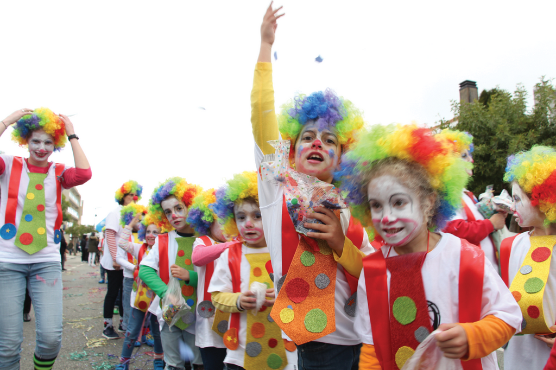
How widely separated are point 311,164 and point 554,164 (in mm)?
1636

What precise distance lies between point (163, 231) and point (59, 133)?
1.70 metres

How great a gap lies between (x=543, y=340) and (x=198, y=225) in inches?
115

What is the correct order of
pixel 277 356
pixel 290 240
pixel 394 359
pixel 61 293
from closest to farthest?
pixel 394 359
pixel 290 240
pixel 277 356
pixel 61 293

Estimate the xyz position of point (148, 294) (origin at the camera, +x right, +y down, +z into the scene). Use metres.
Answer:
(-1.39, 1.18, 4.13)

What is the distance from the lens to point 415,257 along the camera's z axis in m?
1.66

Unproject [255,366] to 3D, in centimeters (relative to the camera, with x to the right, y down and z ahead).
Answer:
(-14, 116, 247)

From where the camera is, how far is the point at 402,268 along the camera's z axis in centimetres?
167

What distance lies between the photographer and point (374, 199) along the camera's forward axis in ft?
5.60

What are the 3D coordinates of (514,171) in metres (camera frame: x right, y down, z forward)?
(1.61, -0.09, 2.62)

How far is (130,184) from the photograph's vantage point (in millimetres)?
6836

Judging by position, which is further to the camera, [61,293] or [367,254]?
[61,293]

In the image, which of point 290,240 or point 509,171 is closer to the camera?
point 290,240

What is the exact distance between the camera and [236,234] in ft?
11.2

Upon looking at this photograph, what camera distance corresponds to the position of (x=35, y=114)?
3.46 meters

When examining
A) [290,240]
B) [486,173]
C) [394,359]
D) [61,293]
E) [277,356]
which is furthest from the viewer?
[486,173]

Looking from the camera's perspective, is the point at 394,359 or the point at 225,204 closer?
the point at 394,359

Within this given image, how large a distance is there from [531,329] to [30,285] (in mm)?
3610

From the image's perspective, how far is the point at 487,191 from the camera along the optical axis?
377 cm

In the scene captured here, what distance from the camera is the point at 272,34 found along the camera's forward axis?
2.10 meters

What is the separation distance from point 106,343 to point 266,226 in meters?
4.49

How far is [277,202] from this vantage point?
78.4 inches

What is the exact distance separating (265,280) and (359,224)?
102 cm
